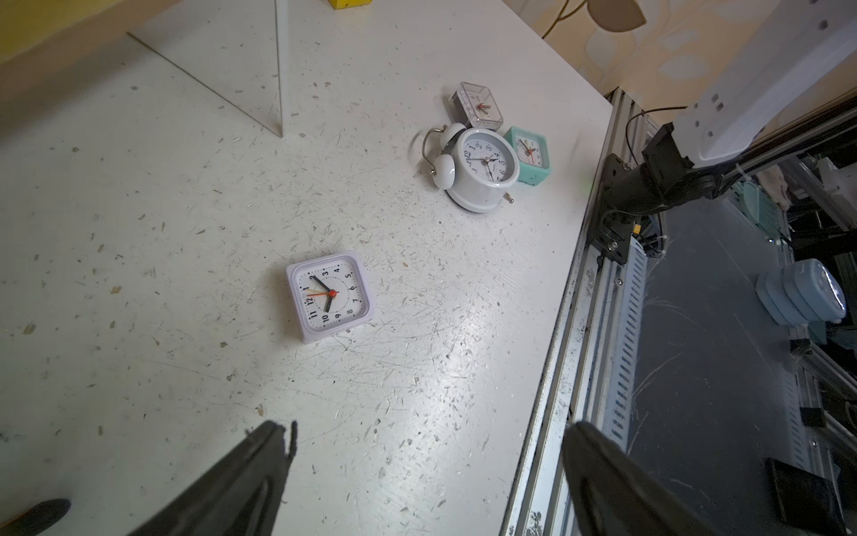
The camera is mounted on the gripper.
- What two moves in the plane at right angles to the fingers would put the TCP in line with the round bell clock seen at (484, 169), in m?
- right 0.067 m, up 0.027 m
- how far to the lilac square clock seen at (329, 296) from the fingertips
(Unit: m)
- ~0.172 m
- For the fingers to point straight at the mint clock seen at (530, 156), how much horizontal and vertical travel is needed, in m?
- right 0.140 m, up 0.033 m
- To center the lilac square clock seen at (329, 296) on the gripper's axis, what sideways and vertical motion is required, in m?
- left 0.080 m, down 0.042 m
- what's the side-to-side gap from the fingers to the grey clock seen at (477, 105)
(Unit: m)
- right 0.065 m
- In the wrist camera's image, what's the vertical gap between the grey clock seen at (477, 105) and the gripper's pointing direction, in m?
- up 0.089 m
